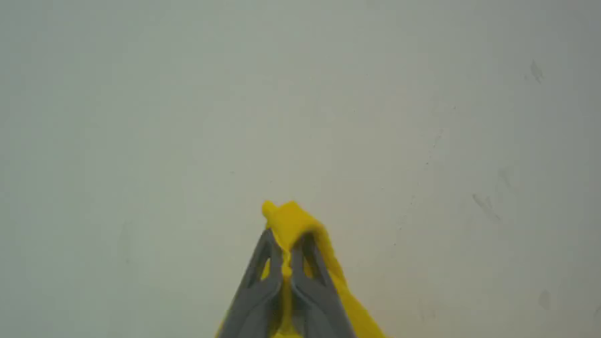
I'd like to know the distance between pixel 495,9 and pixel 61,122.
A: 0.425m B: 0.212m C: 0.300m
C

Give the depth of pixel 287,75 relative to the camera.
A: 0.224m B: 0.151m
A

What's the range from the camera to pixel 495,9?
A: 0.361m B: 0.232m
B

Guess how far pixel 106,118 is from the lens.
A: 0.101m B: 0.216m
B

Depth to pixel 465,1, please.
A: 0.229m B: 0.478m C: 2.085m D: 0.999m
A

Tell me the distance from the viewpoint to pixel 167,124.
A: 0.138m B: 0.220m
B

From pixel 465,1, how far is pixel 106,118?
A: 0.069m B: 0.131m C: 0.251m D: 0.036m
C

Could you estimate how far pixel 61,122 is from the camera?
A: 0.097m B: 0.214m
B

